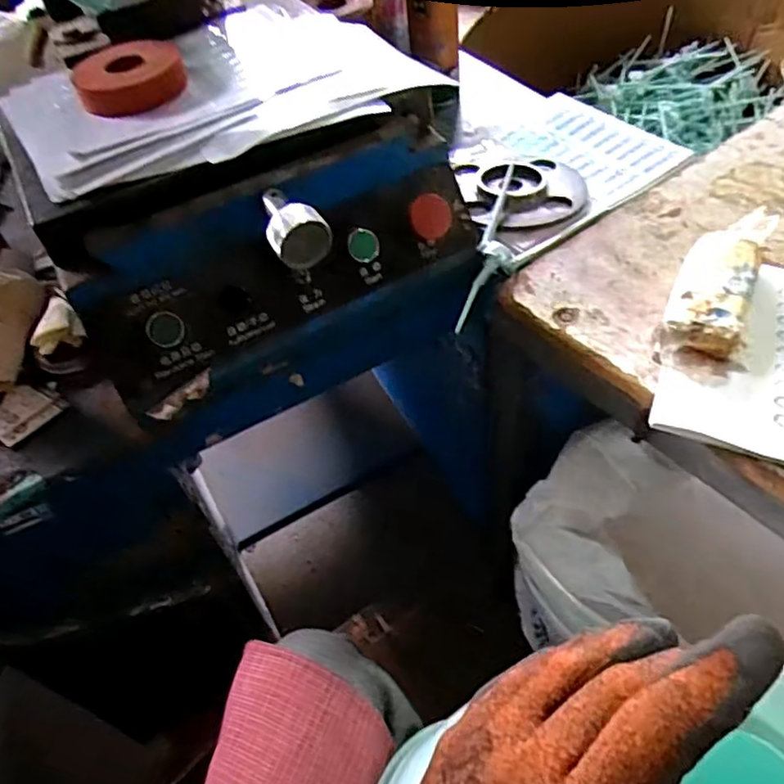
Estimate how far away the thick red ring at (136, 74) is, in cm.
58.1
